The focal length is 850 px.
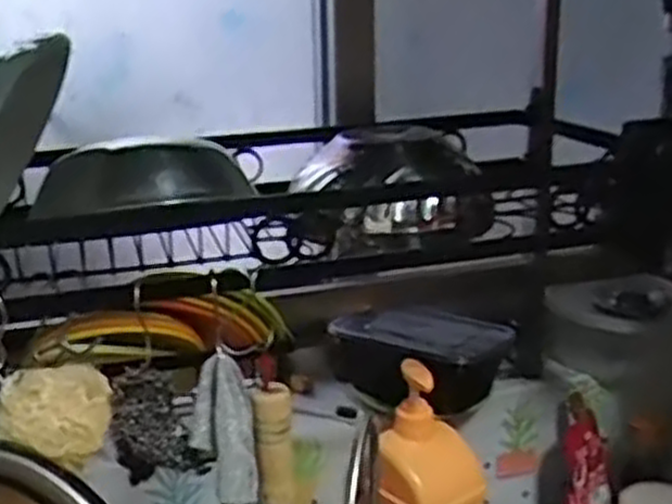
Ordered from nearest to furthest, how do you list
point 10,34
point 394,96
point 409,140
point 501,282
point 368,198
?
point 368,198, point 409,140, point 10,34, point 501,282, point 394,96

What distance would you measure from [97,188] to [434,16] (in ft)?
1.60

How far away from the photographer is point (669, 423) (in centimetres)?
95.0

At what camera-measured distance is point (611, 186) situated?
2.312 ft

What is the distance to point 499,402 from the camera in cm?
90.9

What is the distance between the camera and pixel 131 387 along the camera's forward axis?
1.887ft

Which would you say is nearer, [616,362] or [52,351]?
[52,351]

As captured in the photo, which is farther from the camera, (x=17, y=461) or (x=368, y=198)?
(x=368, y=198)

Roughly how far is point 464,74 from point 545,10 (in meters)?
0.13

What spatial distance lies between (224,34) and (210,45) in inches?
0.75

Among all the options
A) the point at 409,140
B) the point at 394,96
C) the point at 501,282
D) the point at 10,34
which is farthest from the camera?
the point at 394,96

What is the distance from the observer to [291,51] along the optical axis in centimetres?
90.3

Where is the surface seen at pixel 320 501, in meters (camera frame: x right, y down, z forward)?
(-0.016, 0.255, 0.865)

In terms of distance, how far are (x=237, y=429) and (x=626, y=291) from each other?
504 millimetres

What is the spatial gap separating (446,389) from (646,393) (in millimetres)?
270

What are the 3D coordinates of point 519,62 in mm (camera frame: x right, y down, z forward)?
(179, -185, 837)

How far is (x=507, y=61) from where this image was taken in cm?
85.3

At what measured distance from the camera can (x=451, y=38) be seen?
3.019 ft

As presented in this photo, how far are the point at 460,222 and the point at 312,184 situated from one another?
0.12 metres

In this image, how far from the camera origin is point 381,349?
84.5cm

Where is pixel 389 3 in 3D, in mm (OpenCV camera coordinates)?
(61, -285, 977)

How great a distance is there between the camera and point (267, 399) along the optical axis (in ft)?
1.96

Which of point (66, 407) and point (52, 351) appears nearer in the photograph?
point (66, 407)
